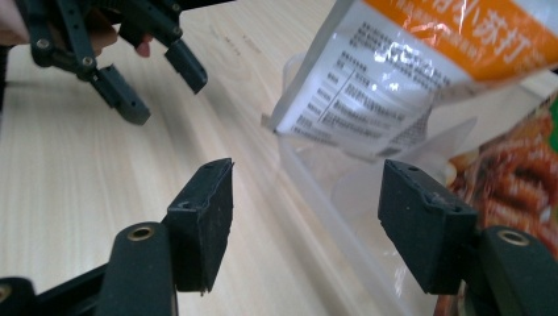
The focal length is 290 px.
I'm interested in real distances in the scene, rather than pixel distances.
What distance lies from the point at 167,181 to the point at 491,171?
0.236 meters

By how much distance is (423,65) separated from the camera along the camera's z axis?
0.495 feet

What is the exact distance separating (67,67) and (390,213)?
0.661 ft

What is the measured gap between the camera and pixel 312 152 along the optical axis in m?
0.267

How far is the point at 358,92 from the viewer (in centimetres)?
16.4

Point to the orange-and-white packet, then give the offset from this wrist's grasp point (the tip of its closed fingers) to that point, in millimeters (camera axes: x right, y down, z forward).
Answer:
[369,86], offset (43, -50, 49)

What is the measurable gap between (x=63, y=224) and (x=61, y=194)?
0.031 metres

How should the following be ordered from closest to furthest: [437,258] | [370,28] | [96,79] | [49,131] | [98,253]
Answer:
1. [437,258]
2. [370,28]
3. [96,79]
4. [98,253]
5. [49,131]

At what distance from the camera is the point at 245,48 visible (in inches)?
15.00

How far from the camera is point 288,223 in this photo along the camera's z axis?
223 millimetres

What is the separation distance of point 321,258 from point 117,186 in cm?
17.9

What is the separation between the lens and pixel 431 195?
76mm

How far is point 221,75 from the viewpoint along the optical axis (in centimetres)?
34.3

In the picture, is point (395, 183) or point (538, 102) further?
point (538, 102)

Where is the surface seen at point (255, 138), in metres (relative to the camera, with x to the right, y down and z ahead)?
(-0.021, -0.020, 0.278)

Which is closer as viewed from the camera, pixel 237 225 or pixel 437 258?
pixel 437 258

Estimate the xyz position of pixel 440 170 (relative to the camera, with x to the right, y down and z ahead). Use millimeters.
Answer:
(135, 10, 237)

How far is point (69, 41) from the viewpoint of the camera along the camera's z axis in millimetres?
178
